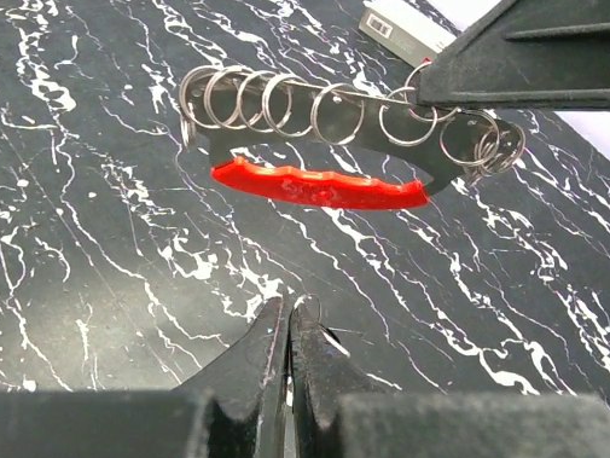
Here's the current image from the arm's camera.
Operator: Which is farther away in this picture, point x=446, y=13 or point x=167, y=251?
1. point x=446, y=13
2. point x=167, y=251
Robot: 1.
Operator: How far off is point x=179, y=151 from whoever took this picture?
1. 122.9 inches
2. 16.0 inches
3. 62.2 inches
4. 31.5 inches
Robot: 2.
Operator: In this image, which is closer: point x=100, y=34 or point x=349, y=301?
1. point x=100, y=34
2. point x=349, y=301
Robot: 2.
